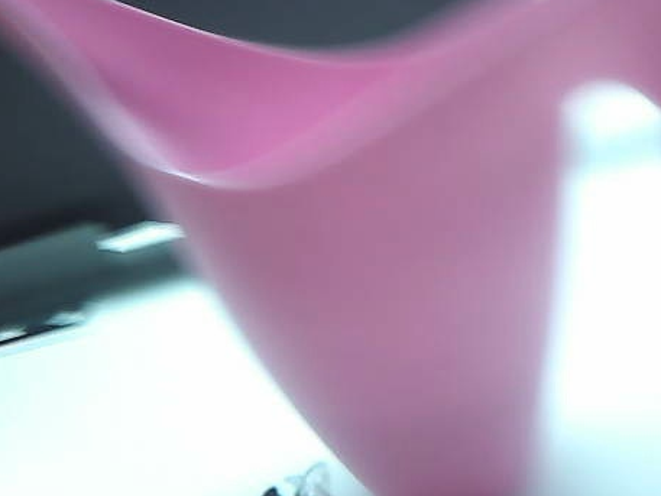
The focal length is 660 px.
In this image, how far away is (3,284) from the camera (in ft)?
2.143

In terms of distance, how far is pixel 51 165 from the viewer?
0.628m

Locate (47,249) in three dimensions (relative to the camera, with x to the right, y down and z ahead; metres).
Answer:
(-0.267, 0.001, 0.631)

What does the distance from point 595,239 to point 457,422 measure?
0.818ft

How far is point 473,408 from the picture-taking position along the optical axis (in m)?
0.229

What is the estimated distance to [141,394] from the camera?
445 millimetres

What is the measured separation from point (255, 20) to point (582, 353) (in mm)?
374

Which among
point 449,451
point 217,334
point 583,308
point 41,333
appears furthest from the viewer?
point 41,333

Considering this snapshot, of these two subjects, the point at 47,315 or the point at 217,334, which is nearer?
the point at 217,334

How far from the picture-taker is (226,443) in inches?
14.66

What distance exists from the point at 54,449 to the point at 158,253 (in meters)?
0.268

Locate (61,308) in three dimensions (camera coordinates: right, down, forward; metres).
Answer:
(-0.246, 0.055, 0.612)

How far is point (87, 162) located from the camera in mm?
622

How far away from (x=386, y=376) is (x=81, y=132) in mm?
485

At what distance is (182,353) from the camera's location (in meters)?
0.474

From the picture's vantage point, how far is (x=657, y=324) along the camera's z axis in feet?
1.130

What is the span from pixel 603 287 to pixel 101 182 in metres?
0.457

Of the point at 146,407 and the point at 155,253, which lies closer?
the point at 146,407

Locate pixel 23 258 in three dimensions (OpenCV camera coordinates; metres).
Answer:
(-0.292, 0.010, 0.639)

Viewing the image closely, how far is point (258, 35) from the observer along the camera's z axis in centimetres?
55.5

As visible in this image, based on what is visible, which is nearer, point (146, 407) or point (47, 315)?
point (146, 407)

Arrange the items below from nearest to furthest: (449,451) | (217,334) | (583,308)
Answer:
(449,451) → (583,308) → (217,334)

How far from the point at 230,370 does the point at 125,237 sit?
270 millimetres
